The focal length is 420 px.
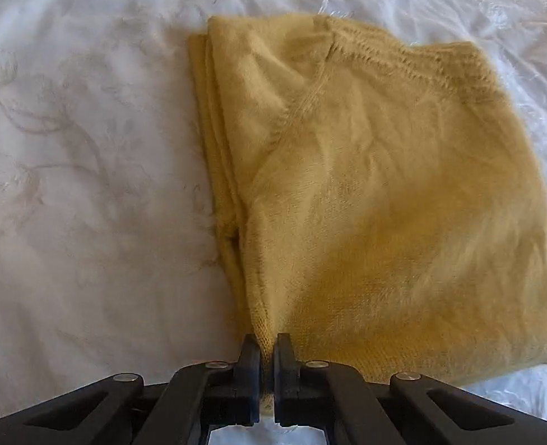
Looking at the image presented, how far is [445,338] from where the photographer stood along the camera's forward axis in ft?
0.56

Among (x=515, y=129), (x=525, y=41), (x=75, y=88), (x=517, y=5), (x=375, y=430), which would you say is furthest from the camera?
(x=517, y=5)

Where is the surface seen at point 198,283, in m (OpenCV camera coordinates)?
(-0.033, 0.027, 0.181)

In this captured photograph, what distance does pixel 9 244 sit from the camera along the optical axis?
0.536 ft

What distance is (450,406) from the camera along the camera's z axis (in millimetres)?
83

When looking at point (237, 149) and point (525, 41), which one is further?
point (525, 41)

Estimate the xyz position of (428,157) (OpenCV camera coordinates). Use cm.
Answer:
(8.8, -3.7, 22.4)

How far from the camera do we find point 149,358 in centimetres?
16.0

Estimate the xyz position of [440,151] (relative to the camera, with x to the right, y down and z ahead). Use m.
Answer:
(0.098, -0.043, 0.228)

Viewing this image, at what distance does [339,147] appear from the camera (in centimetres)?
21.1

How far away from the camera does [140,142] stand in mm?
209

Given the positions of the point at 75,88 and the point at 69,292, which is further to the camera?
the point at 75,88

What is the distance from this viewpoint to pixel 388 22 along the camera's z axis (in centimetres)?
31.8

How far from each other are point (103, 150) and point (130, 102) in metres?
0.04

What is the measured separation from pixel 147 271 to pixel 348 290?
0.09m

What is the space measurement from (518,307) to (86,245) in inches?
8.58

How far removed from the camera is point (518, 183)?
0.721 ft

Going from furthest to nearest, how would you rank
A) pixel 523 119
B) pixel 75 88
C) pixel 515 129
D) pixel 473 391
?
pixel 523 119
pixel 515 129
pixel 75 88
pixel 473 391

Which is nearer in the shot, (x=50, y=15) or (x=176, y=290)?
(x=176, y=290)

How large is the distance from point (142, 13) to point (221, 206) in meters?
0.17

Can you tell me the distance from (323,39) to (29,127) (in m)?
0.19

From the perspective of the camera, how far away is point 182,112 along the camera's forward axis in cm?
22.4

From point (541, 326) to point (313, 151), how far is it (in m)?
0.15
